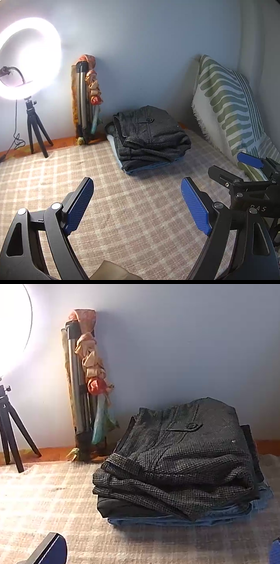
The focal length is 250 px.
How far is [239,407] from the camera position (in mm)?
530

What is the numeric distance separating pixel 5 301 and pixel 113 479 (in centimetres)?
44.1

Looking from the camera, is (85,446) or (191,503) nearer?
(191,503)

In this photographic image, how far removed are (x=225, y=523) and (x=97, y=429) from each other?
12.30 inches

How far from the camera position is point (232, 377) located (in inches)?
19.88

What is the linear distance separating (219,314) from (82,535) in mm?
481

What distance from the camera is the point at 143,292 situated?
45.3cm

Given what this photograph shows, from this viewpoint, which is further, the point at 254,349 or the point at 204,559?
the point at 254,349

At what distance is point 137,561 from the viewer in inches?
11.26

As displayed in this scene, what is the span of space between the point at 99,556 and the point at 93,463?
25.0 centimetres

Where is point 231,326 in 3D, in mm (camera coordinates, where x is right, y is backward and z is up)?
(183, -462, 211)

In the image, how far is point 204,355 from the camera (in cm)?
49.4

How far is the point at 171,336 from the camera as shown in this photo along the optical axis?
486 millimetres

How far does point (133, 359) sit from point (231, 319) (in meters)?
0.223

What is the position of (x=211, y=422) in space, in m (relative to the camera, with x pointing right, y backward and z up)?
(0.121, -0.408, 0.004)

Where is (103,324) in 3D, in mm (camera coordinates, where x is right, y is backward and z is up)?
(-79, -487, 210)

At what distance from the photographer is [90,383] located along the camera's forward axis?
0.477 m

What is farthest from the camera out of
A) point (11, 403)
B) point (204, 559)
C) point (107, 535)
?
point (11, 403)

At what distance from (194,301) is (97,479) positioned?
1.267ft

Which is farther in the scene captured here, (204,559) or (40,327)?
(40,327)

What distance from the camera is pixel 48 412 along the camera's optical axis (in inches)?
22.88

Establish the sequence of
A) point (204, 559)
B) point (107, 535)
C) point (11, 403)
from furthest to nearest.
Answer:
point (11, 403)
point (107, 535)
point (204, 559)

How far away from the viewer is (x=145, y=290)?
45.0cm
